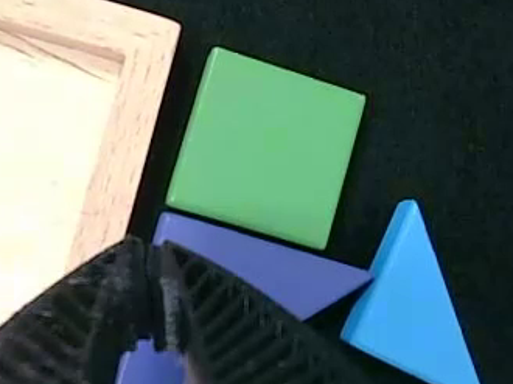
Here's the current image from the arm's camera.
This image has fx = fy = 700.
Input: From this photo, how wide is the green square, in mm?
Output: 35
Input: Guess how far the green square is from the lens. Report lengths in mm.
Output: 150
Input: What distance is there between the green square at column 269, row 134 and the light blue triangle at column 404, row 324, in mm?
Output: 50
